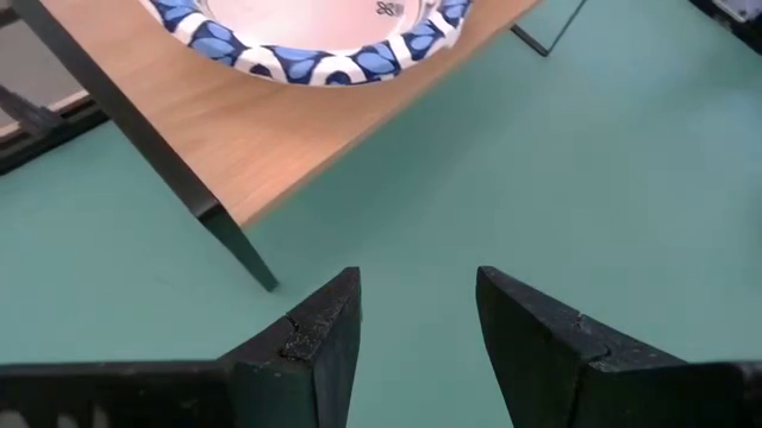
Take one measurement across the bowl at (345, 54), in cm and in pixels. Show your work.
Actual size ≈ 12.7 cm
Edge pixels: (182, 43), (454, 43)
Apparent size = 454 - 182 = 272 px
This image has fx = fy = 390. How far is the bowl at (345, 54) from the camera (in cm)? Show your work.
Distance from the camera = focal length * actual size / apparent size = 390 * 12.7 / 272 = 18.2 cm
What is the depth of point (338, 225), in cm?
37.2
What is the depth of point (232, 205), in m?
0.20
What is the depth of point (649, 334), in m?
0.38
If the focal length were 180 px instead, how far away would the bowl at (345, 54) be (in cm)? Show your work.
Distance from the camera = focal length * actual size / apparent size = 180 * 12.7 / 272 = 8.4 cm
